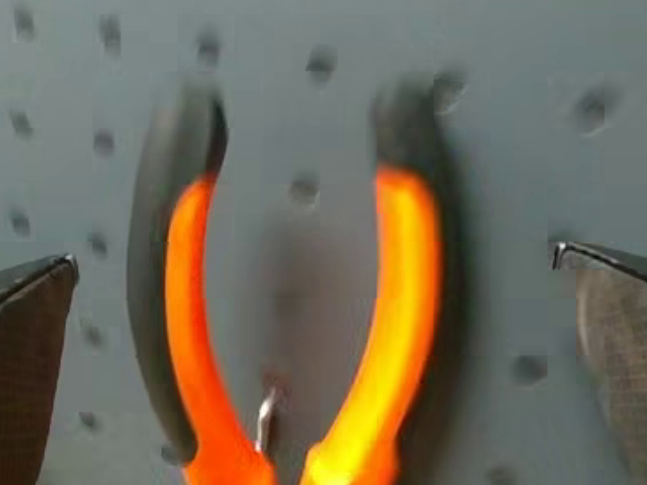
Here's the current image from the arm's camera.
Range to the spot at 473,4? Around 12.1 cm
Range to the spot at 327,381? Around 15.0 cm
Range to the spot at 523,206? Around 12.6 cm
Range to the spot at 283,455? Around 16.0 cm
